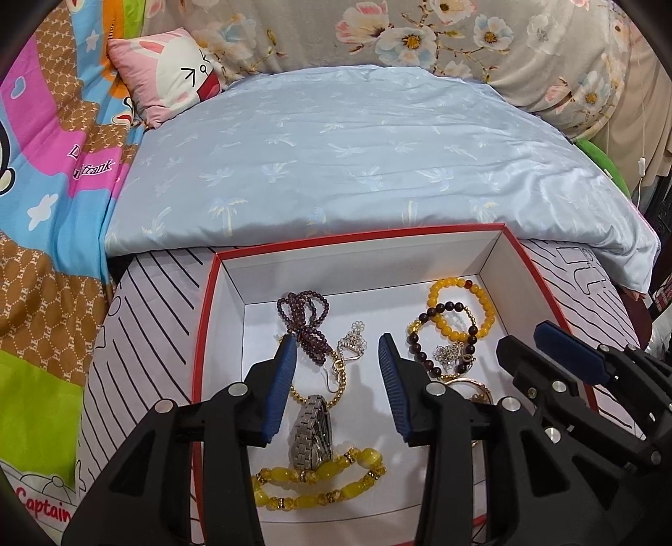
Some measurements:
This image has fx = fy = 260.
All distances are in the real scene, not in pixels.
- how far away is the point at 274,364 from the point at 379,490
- Looks like 11.8 cm.
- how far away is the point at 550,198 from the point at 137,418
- Looks like 54.9 cm.
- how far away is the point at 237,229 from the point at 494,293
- Looks like 24.6 cm.
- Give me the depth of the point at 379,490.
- That's 12.0 cm.
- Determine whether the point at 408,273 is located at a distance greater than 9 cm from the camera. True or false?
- True
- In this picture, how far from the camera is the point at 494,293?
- About 20.4 cm from the camera.
